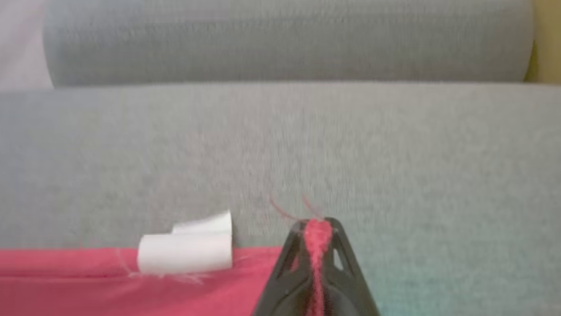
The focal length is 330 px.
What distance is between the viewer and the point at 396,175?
0.157 meters

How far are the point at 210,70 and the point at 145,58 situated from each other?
0.066 metres

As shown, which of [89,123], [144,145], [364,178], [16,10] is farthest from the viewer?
[16,10]

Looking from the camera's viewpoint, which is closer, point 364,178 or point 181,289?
point 181,289

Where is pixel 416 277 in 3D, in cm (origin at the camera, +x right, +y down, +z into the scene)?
(5.3, 4.7, 12.0)

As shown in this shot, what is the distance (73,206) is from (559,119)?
27.0 centimetres

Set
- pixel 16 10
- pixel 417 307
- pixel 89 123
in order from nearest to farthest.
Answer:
pixel 417 307 → pixel 89 123 → pixel 16 10

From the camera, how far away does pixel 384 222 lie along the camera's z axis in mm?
138

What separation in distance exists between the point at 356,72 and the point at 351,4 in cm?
6.2

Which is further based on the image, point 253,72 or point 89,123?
point 253,72

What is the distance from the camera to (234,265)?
4.91 inches

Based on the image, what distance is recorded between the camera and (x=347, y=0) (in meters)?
0.331

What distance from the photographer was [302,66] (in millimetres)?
350

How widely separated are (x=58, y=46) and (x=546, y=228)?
447mm

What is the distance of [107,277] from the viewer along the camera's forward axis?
0.125 meters

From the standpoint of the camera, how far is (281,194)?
0.504ft

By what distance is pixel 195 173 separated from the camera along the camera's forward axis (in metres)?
0.168

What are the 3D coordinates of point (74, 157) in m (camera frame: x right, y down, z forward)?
(-0.109, 0.000, 0.184)

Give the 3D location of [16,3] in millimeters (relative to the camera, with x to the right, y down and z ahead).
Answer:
(-835, -486, 1155)

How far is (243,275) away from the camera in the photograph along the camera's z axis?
120 mm

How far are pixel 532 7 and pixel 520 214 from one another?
325mm

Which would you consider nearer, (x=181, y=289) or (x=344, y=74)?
(x=181, y=289)

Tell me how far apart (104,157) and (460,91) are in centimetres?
21.9
